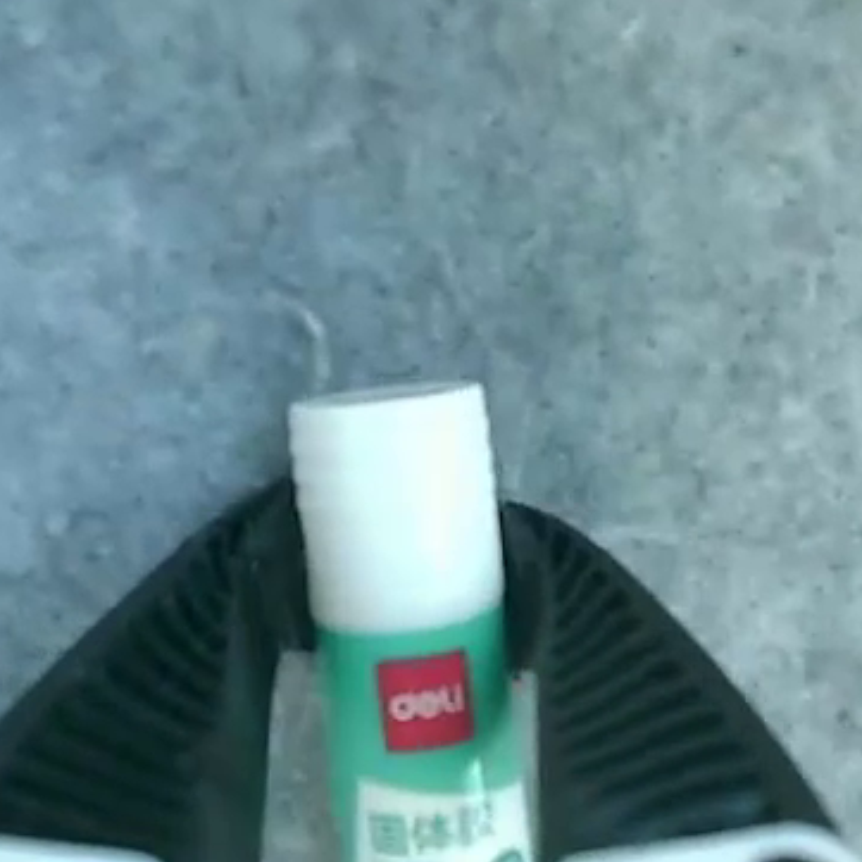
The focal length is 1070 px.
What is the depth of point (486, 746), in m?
0.12
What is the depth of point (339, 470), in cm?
11.7
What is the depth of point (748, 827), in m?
0.08
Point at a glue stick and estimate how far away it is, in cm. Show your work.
Position in the image: (394, 465)
Edge pixels: (321, 655), (503, 635)
Size in pixels = √((503 − 321)² + (655 − 635)²) = 183 px
Actual size ≈ 2.0 cm
Distance from the camera = focal length × actual size ÷ size in pixels = 1070 × 2.0 ÷ 183 = 11.7 cm
